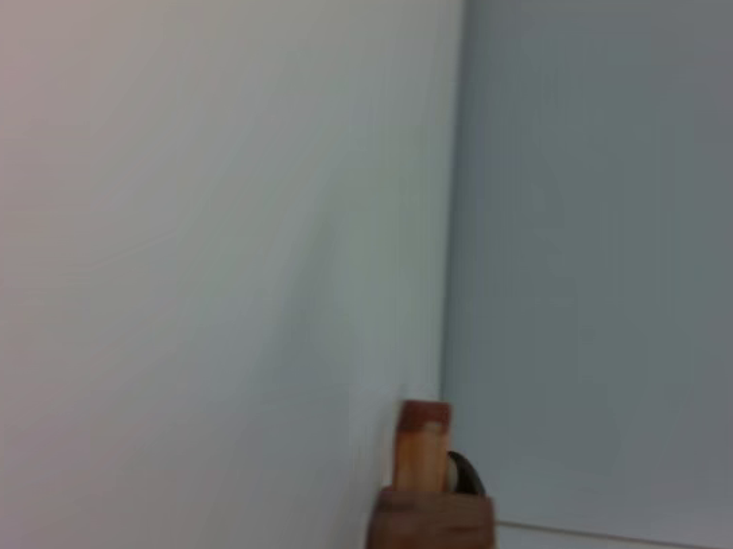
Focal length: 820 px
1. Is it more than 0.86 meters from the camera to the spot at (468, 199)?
No.
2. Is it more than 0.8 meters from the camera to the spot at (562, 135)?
No.
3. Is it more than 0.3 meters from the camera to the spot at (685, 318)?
Yes.
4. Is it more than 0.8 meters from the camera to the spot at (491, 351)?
No.
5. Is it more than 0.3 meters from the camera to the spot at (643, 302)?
Yes.
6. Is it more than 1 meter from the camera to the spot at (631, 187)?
No.
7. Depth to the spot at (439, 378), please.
0.576 meters.
